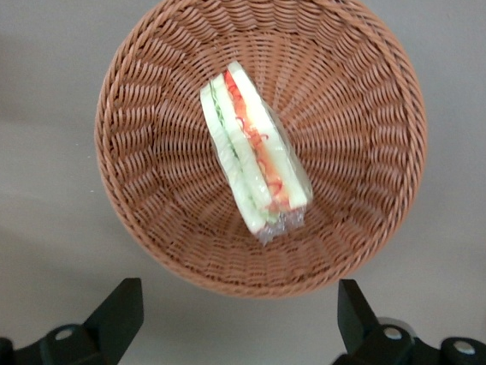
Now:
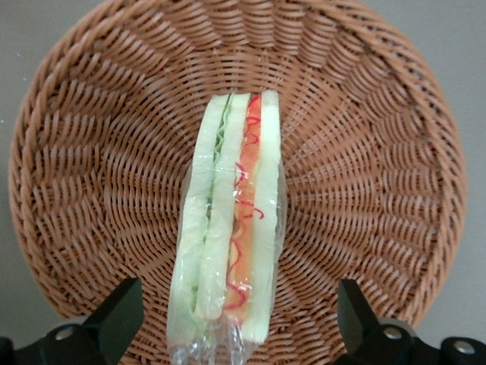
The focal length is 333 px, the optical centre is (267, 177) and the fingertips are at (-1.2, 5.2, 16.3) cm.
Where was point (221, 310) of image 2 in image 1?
[271, 198]
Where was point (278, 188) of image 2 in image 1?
[268, 116]
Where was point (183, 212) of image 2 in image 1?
[220, 162]
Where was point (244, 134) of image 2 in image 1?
[231, 99]
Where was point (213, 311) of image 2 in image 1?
[266, 201]
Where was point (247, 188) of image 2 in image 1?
[250, 127]
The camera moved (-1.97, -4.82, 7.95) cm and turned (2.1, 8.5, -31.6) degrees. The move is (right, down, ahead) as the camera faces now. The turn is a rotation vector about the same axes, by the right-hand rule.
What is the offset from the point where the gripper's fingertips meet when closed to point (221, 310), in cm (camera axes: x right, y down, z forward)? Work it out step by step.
Same point in image 1: (271, 198)
Lens distortion: small
Corrected for the turn = (271, 198) rotated by (-2.1, -8.5, 31.6) degrees = (209, 196)
Parallax in y = 196 − 310 = -114 px
Pixels from centre = 196 − 177 = 19 px
Depth = (focal length × move down − pixels from centre × move ahead) / parallax = (333 × (-4.82) − 19 × 7.95) / (-114) = (-1605.06 − 151.05) / (-114) = -1756.11 / (-114) = 15.4 cm
Right of the camera = (x − centre x) × depth / focal length = (221 − 267) × 15.4 / 333 = -2.1 cm
Down from the camera = (y − centre y) × depth / focal length = (310 − 177) × 15.4 / 333 = 6.2 cm
Offset = (right, down, depth) − fingertips = (-2.1, 6.2, 15.4) − (-1.2, 5.2, 16.3) = (-0.9, 1.0, -0.9) cm
Between the fingers? yes
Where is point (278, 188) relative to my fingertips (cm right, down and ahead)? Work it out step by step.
Same point in image 1: (268, 116)
Lens distortion: small
Corrected for the turn = (268, 116) rotated by (-2.1, -8.5, 31.6) degrees = (250, 124)
Parallax in y = 124 − 188 = -64 px
Pixels from centre = 124 − 177 = -53 px
Depth = (focal length × move down − pixels from centre × move ahead) / parallax = (333 × (-4.82) − (-53) × 7.95) / (-64) = (-1605.06 − (-421.35)) / (-64) = -1183.71 / (-64) = 18.5 cm
Right of the camera = (x − centre x) × depth / focal length = (278 − 267) × 18.5 / 333 = 0.6 cm
Down from the camera = (y − centre y) × depth / focal length = (188 − 177) × 18.5 / 333 = 0.6 cm
Offset = (right, down, depth) − fingertips = (0.6, 0.6, 18.5) − (-1.2, 5.2, 16.3) = (1.8, -4.6, 2.2) cm
Between the fingers? no
